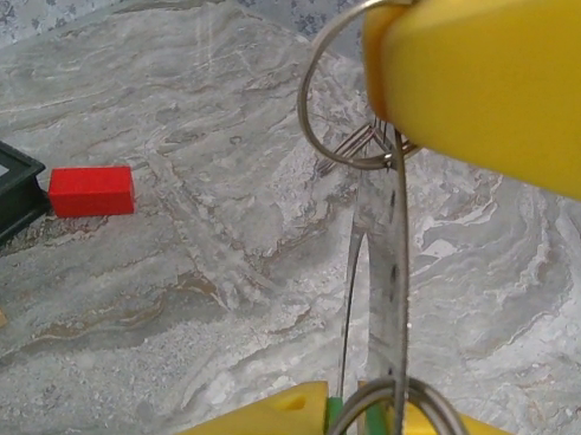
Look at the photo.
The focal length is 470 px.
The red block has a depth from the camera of 0.37 m.
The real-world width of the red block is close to 0.04 m.
